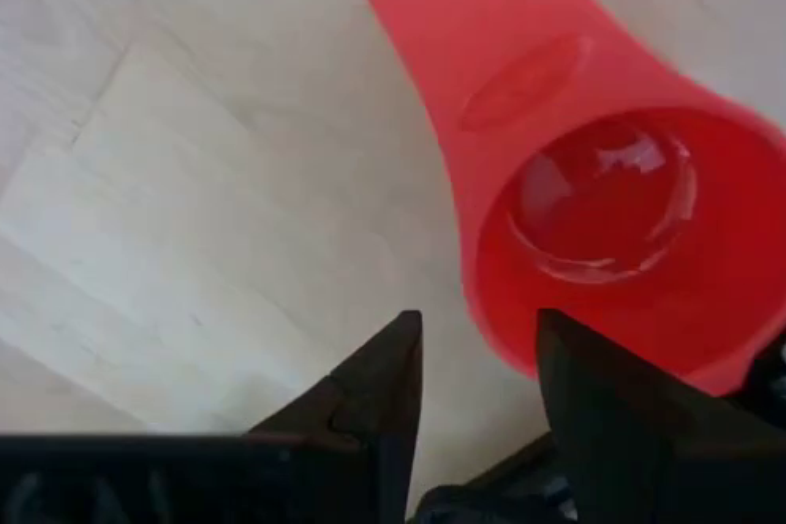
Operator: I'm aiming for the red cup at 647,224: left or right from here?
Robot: right
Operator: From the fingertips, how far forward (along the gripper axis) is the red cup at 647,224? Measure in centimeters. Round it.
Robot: 4 cm
